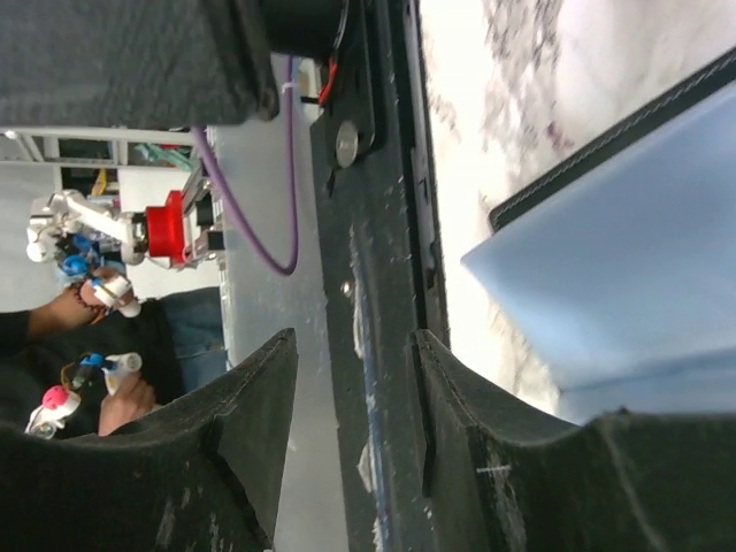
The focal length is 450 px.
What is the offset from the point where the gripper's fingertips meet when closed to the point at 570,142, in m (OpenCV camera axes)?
(0.078, -0.069, 0.014)

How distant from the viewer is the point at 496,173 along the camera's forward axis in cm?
19.7

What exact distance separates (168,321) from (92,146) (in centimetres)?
155.4

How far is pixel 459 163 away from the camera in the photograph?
21.7cm

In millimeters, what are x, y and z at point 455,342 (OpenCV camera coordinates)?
(43, 32, 231)

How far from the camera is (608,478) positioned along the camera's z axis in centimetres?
3.5

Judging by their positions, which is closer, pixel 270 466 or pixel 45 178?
pixel 270 466

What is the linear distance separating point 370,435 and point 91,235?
874mm

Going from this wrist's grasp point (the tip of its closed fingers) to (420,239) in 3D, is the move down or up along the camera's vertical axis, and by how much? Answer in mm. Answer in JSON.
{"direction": "up", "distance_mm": 43}

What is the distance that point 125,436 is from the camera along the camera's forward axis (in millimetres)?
66

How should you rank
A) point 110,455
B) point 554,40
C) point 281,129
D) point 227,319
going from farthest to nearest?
point 227,319
point 281,129
point 554,40
point 110,455

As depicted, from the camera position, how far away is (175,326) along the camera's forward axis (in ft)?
3.284

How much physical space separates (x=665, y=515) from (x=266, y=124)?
496 millimetres

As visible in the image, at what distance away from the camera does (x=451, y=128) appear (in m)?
0.221

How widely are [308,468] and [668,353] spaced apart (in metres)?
0.383

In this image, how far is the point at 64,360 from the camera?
0.906 m

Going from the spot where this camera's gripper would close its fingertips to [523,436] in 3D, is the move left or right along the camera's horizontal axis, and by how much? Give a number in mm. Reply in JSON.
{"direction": "right", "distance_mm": 27}

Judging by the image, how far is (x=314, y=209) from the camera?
0.375 meters

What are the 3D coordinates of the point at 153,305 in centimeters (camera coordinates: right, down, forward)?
(-50.0, 6.0, 102.6)

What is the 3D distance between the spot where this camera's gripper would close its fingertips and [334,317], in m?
0.208

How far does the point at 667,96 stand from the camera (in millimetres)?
128

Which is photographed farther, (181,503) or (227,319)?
(227,319)

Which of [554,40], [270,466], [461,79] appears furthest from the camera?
[461,79]

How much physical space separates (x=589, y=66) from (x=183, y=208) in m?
0.895

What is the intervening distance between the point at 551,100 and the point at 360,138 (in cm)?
14.2

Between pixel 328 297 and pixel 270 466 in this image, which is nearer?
pixel 270 466

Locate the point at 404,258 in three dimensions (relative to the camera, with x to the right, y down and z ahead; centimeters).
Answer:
(1.9, -1.3, 26.9)
